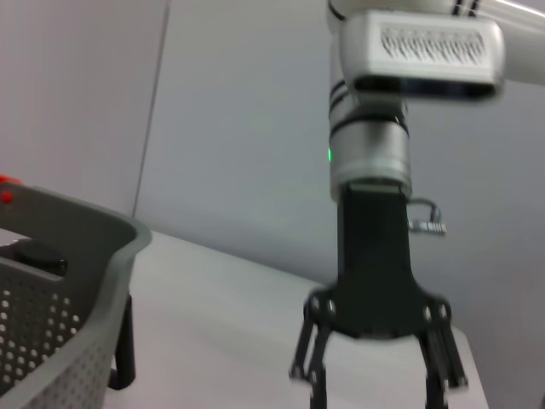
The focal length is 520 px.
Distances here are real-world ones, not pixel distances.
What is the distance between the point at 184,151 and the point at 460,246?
0.478m

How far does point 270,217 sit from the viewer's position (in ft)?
2.890

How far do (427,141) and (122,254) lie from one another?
0.615m

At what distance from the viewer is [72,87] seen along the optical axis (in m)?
0.658

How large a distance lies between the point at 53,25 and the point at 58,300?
1.163 feet

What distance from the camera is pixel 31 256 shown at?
0.429m

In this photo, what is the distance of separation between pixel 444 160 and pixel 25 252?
60.9 centimetres

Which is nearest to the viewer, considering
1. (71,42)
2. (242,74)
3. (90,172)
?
(71,42)

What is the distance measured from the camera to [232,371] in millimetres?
552

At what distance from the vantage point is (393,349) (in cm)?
69.6

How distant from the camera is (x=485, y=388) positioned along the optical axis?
0.861 meters

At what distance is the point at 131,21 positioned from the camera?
757 millimetres

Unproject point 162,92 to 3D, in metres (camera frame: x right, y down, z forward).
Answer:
(-0.176, -0.195, 0.876)

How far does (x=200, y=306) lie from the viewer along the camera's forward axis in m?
0.677

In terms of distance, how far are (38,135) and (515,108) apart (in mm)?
653

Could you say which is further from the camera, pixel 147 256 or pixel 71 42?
pixel 147 256

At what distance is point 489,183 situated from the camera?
2.610 feet

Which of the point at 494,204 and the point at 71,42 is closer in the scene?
the point at 71,42

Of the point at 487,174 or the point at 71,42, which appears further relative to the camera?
the point at 487,174

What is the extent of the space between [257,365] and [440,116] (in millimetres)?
468

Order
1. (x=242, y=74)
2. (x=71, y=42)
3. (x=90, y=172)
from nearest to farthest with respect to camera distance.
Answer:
(x=71, y=42), (x=90, y=172), (x=242, y=74)

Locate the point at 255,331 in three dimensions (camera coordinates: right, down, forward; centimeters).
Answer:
(-1.3, 15.5, 64.8)

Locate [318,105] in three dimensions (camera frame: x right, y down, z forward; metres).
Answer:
(0.082, -0.164, 0.828)
